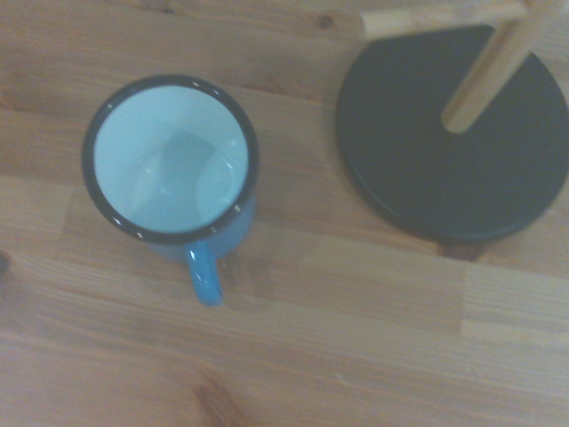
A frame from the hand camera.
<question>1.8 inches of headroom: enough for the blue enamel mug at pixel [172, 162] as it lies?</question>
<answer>no</answer>
